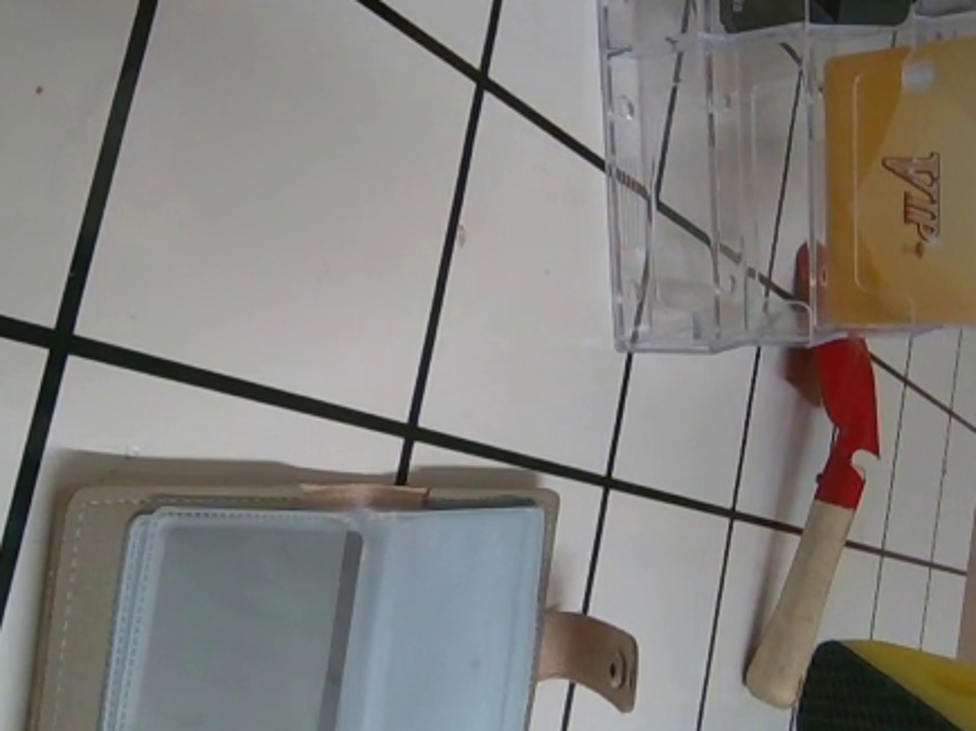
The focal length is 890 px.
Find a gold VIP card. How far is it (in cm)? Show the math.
Position in the image: (927, 124)
Opposite edges: (928, 43), (928, 322)
Size in the image = 322 - 43 = 279 px
Physical size ≈ 8.6 cm
Depth = focal length × physical size / size in the image = 890 × 8.6 / 279 = 27.4 cm
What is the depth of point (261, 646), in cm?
19.4
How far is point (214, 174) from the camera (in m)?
0.191
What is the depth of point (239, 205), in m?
0.196
